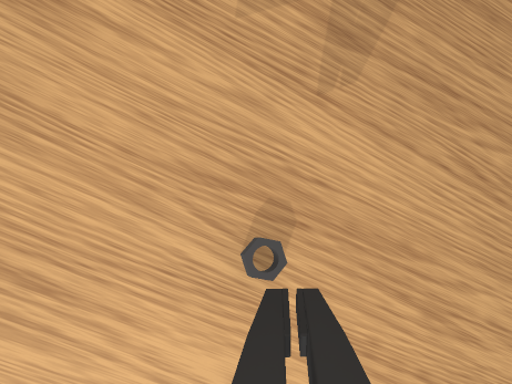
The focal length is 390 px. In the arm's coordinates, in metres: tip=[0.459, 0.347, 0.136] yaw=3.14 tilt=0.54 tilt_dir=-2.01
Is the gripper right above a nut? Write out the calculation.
Nut: pixel (276, 262)
Spot straight below the gripper: (261, 282)
Gap right in the image: about 0.006 m
Gap up in the image: about 0.010 m
Image right, in the arm's axes = (cos(yaw), sin(yaw)) = (cos(3.14), sin(3.14)) = (-1.000, 0.002)
Image up, in the arm's axes = (-sin(yaw), cos(yaw)) = (-0.002, -1.000)
Move = gap right * image right + gap up * image up = 0.006 * (-1.000, 0.002) + 0.010 * (-0.002, -1.000) = (-0.006, -0.010) m
New position = tip + move = (0.459, 0.347) + (-0.006, -0.010) = (0.453, 0.337) m
Length of the move = sqrt((-0.006)^2 + (-0.010)^2) = 0.012 m
Lined up (within 0.02 m)? 0.012 < 0.02, so yes
